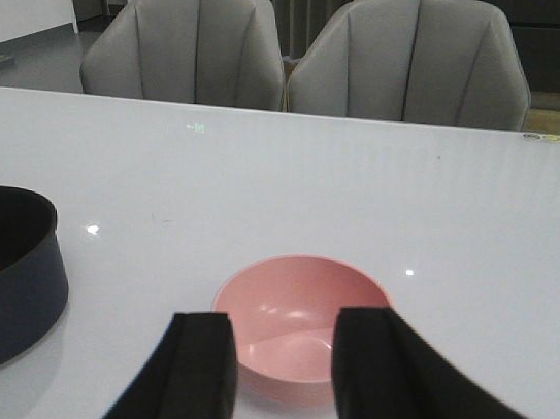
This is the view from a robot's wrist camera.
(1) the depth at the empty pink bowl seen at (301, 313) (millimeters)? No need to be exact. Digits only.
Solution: 424
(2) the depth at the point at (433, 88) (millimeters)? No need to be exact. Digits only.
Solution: 1091
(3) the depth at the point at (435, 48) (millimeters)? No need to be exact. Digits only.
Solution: 1076
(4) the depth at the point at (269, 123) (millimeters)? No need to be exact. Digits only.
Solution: 866
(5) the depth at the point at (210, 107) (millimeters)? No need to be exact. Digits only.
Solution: 934
